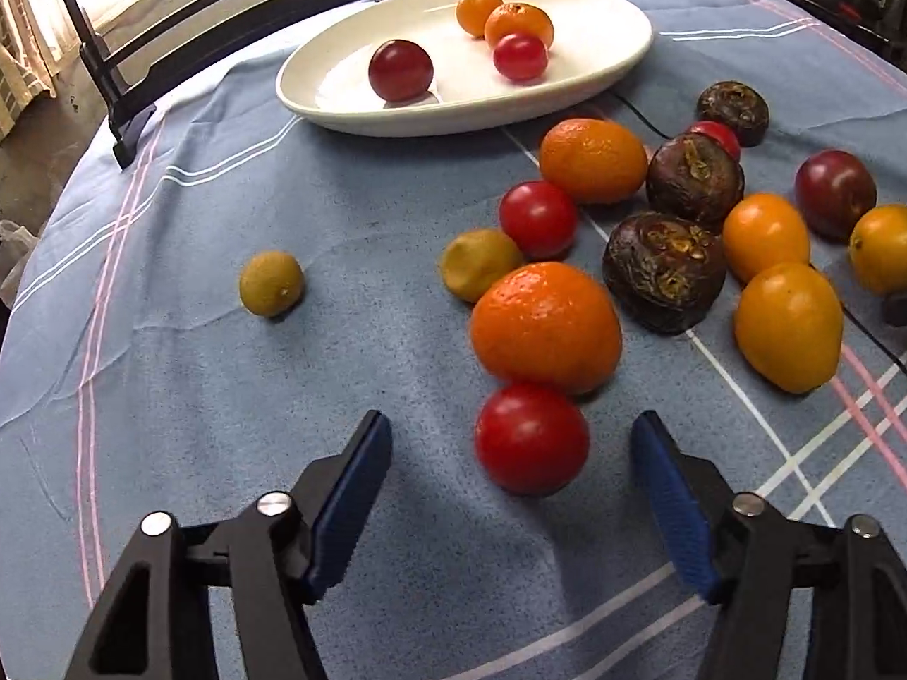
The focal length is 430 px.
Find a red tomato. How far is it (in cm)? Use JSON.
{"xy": [530, 436], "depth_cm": 10.3}
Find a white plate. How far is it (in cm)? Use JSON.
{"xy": [604, 34], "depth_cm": 26.4}
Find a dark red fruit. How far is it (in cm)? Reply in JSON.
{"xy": [400, 70], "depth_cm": 21.2}
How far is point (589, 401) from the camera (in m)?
0.130
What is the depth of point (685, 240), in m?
0.137
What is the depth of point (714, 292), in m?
0.134
